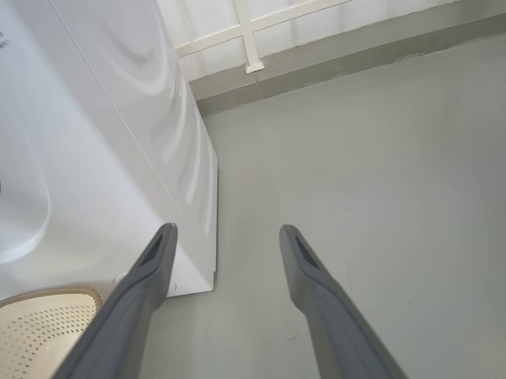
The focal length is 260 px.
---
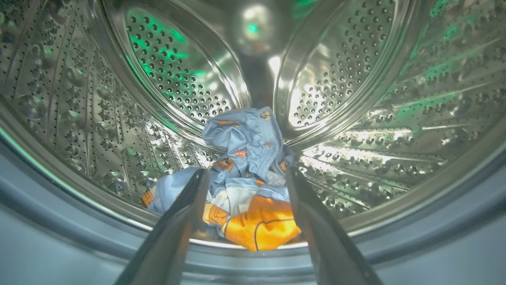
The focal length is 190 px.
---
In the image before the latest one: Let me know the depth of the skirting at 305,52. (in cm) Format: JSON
{"answer_cm": 96.3}
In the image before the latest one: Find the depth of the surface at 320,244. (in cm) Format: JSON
{"answer_cm": 48.1}
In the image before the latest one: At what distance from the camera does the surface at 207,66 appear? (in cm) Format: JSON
{"answer_cm": 96.6}
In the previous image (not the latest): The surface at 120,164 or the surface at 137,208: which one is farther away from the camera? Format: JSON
{"answer": "surface at 137,208"}
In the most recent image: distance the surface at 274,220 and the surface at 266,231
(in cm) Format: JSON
{"answer_cm": 1.1}
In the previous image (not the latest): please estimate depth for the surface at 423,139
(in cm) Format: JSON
{"answer_cm": 60.4}
